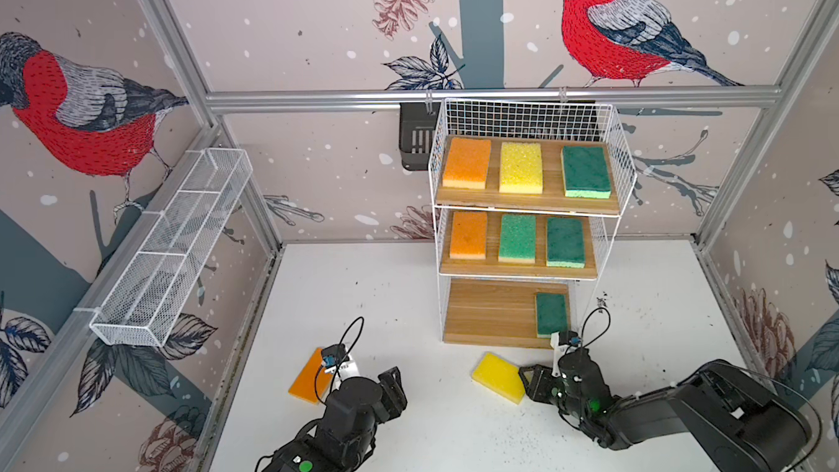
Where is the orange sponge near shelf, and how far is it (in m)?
(467, 238), 0.873 m
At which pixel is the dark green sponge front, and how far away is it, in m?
(565, 236), 0.861 m
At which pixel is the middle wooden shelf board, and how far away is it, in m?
(491, 265), 0.858 m
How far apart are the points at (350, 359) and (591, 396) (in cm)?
39.7
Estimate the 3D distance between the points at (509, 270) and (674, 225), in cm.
64.1
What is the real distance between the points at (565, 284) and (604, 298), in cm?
9.9
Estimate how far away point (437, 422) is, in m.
0.912
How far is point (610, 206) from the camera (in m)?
0.712
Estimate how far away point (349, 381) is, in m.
0.608
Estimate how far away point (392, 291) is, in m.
1.124
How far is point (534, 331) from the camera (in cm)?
101.7
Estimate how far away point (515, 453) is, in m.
0.870
